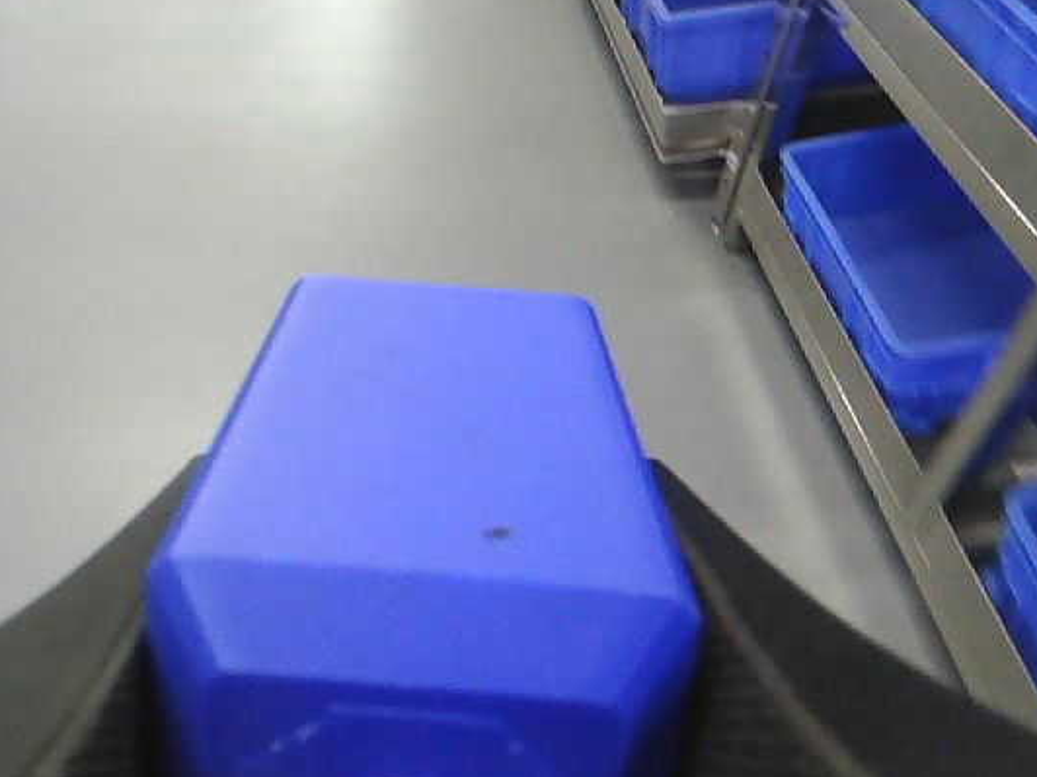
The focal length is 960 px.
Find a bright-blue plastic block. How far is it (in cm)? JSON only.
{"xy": [420, 581], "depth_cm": 8.2}
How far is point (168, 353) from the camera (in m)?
1.495
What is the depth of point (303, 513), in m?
0.089
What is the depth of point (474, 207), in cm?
178.9
